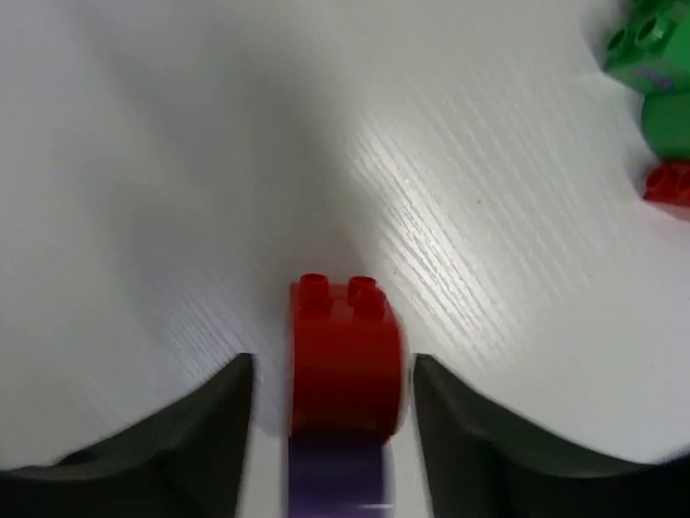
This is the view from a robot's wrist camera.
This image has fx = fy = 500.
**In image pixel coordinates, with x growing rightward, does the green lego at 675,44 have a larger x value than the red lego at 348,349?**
yes

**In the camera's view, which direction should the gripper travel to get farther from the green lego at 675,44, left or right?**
left

